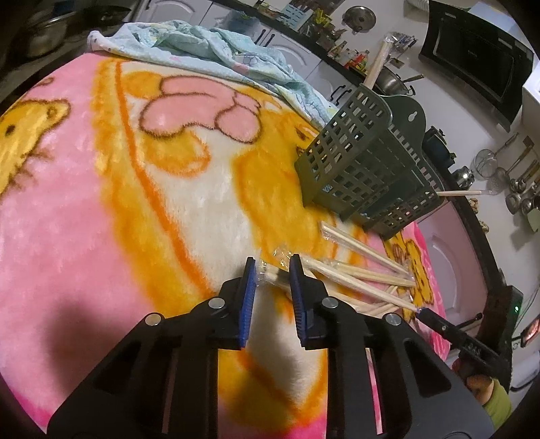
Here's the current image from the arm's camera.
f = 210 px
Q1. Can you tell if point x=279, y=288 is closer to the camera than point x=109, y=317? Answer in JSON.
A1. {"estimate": false}

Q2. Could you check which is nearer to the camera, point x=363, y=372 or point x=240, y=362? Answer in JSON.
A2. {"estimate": "point x=363, y=372"}

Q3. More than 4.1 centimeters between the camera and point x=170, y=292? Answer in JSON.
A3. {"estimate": true}

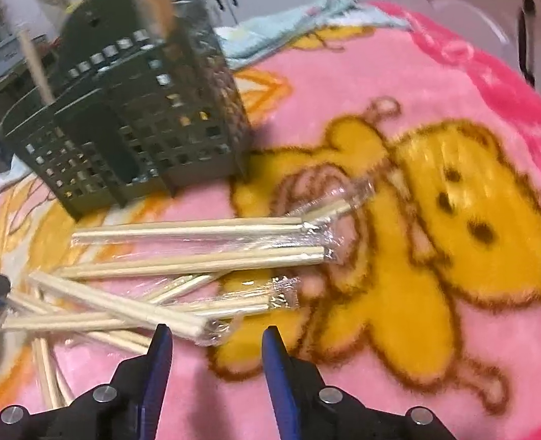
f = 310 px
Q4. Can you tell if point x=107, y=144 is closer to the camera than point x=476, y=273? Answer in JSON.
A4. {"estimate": false}

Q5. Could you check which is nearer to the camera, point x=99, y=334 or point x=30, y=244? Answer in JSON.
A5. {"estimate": "point x=99, y=334"}

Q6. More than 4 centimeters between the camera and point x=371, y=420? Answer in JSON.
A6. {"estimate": true}

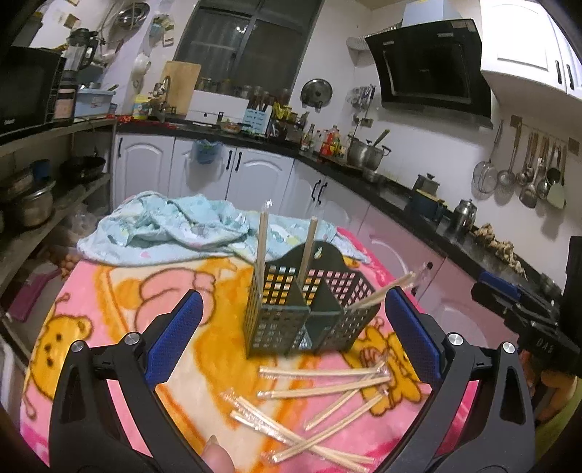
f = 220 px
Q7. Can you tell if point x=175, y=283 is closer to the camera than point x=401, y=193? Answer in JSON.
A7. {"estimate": true}

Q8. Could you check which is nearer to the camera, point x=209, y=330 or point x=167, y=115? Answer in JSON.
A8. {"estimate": "point x=209, y=330"}

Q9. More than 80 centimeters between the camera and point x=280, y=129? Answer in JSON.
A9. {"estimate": true}

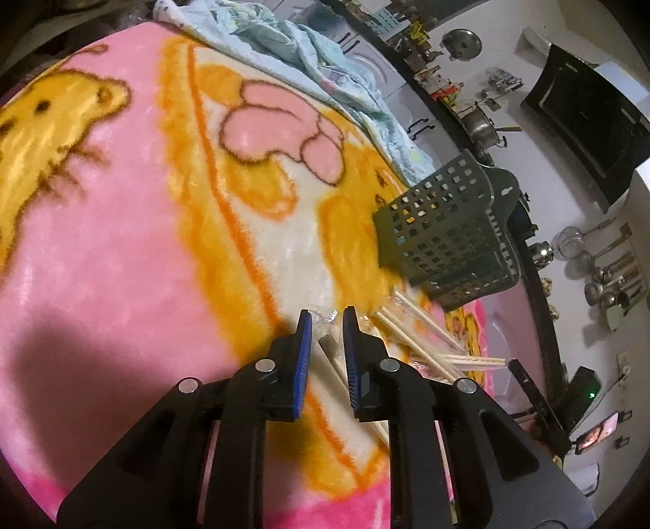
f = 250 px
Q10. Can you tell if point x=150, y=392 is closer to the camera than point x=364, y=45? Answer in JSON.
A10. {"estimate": true}

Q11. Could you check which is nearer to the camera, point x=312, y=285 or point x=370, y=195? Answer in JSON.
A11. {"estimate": "point x=312, y=285"}

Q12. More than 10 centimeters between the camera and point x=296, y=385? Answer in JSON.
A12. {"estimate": false}

